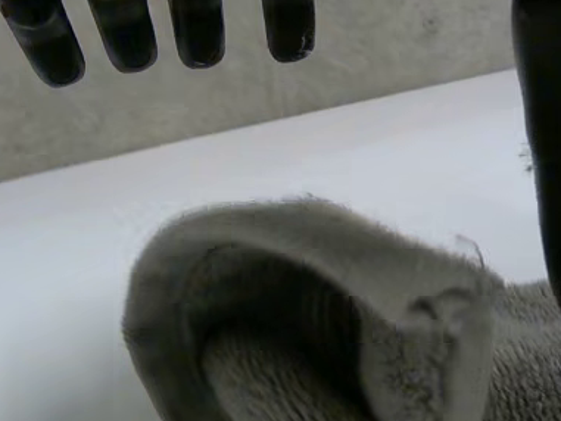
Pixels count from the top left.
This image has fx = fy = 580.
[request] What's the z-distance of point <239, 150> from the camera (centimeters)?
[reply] ~57.8 cm.
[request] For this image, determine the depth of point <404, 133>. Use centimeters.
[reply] ~57.6 cm.
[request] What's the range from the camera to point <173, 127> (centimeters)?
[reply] ~62.1 cm.
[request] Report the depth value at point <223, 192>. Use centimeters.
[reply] ~48.0 cm.
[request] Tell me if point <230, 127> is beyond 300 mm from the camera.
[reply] Yes.
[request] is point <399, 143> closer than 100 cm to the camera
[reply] Yes.
